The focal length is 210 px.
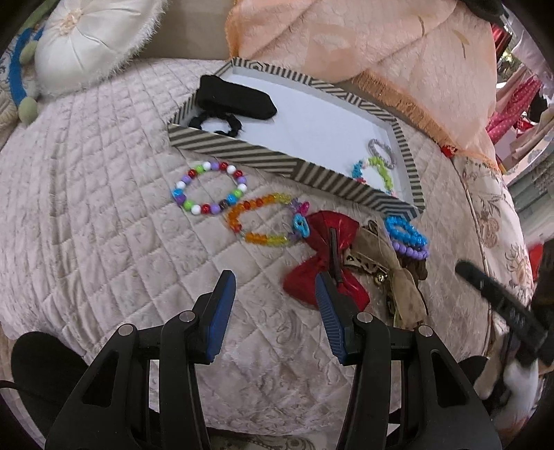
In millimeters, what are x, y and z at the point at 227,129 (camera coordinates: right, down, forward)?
(-59, -123, 247)

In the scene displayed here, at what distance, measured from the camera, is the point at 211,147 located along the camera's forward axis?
212 mm

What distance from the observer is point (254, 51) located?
335mm

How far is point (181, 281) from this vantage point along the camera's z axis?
0.161 m

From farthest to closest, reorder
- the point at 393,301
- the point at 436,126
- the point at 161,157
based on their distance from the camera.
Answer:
the point at 436,126 → the point at 161,157 → the point at 393,301

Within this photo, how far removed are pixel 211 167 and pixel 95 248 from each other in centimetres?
14.7

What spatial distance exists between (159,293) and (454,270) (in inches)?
15.87

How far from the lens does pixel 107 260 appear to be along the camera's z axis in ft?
0.484

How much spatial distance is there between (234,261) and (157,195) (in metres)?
0.103

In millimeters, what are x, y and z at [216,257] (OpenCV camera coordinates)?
(-50, 26, 178)

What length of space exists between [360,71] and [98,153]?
49.0cm

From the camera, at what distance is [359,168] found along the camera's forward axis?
264 millimetres

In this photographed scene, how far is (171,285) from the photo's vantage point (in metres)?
0.157

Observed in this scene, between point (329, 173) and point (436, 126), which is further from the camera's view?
point (436, 126)

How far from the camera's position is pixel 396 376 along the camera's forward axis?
16.5 centimetres

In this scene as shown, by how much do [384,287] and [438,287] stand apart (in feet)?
0.399

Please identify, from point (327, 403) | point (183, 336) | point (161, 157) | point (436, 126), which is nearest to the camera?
point (183, 336)

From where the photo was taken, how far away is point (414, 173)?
26.8 centimetres

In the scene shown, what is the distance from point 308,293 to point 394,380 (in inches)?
6.19

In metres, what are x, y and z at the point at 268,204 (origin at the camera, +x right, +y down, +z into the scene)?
(-0.006, -0.022, 0.215)

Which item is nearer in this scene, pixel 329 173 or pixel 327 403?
pixel 327 403

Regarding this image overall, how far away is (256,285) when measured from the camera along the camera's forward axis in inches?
6.95

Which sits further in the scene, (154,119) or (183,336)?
(154,119)
